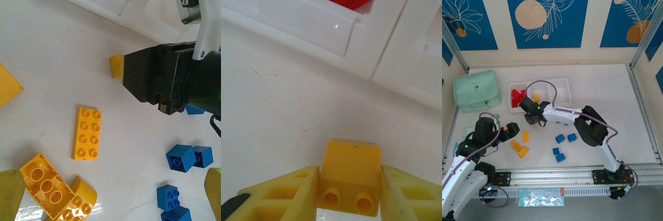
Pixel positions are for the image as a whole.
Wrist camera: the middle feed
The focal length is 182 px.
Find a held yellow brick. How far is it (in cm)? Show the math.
Pixel: (352, 163)
Edge pixels: (346, 212), (356, 141)
Apparent size = sqrt((356 - 346)**2 + (212 - 141)**2) = 72 px
Actual size ~ 3.8 cm
Distance = focal length * actual size / apparent size = 182 * 3.8 / 72 = 9.6 cm
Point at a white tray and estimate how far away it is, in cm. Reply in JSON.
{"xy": [339, 27], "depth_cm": 7.8}
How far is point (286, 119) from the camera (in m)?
0.120
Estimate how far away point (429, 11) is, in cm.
6.1
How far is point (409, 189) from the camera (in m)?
0.071
